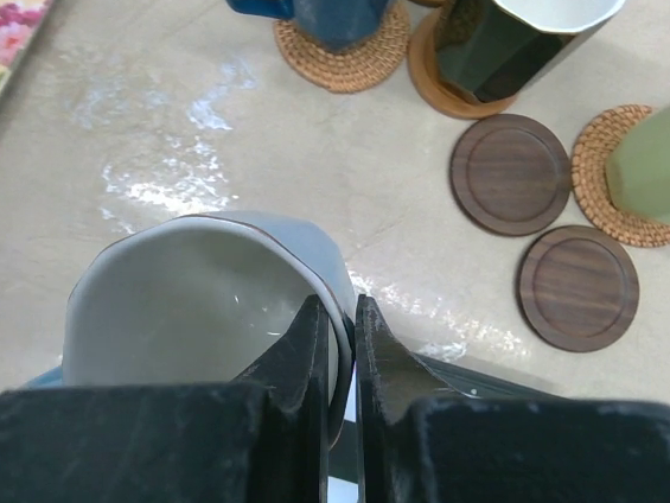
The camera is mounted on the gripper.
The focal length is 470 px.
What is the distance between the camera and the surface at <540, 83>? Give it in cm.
Its depth is about 34.4 centimetres.

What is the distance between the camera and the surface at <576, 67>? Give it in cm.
Its depth is about 34.8 centimetres.

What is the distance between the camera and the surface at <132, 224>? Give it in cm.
Its depth is about 31.9 centimetres.

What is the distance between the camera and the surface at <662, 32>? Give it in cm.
Its depth is about 35.4 centimetres.

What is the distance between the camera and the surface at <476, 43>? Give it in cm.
Its depth is about 25.6 centimetres.

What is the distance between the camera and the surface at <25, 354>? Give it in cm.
Its depth is about 30.5 centimetres.

